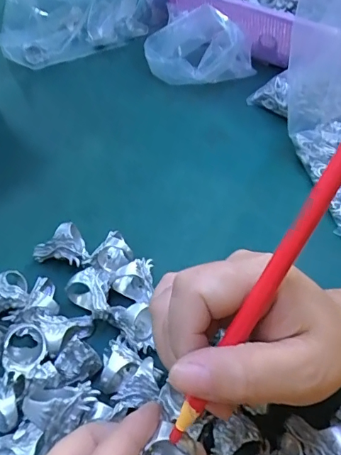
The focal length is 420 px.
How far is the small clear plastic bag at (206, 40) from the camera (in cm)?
50.0
